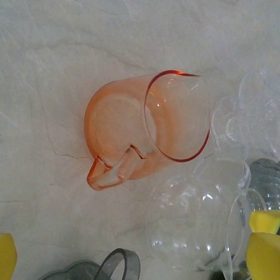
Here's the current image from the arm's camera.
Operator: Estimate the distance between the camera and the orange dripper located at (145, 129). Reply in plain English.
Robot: I'd estimate 183 mm.
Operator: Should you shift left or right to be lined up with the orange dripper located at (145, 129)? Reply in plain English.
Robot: Right, that's it.
